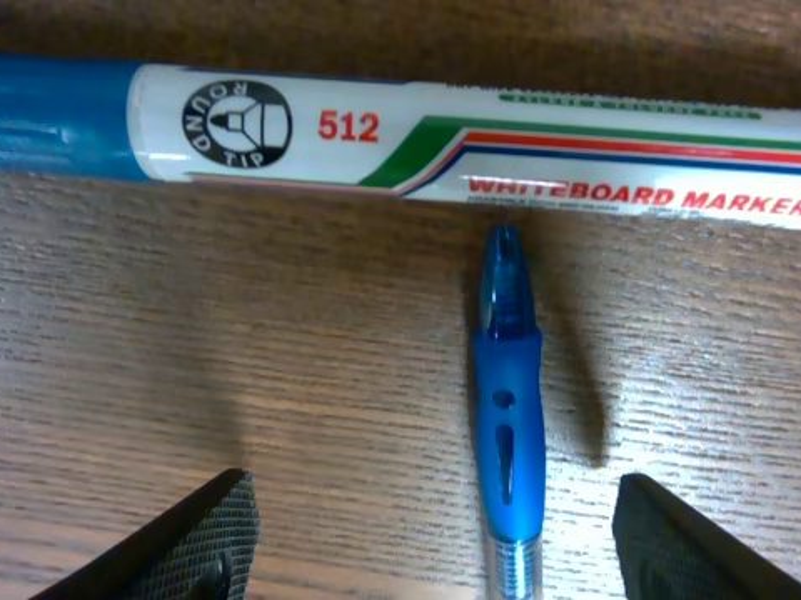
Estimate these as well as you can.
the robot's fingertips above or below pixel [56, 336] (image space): below
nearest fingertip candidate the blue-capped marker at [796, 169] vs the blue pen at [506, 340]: the blue pen
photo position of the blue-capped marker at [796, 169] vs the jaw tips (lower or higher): higher
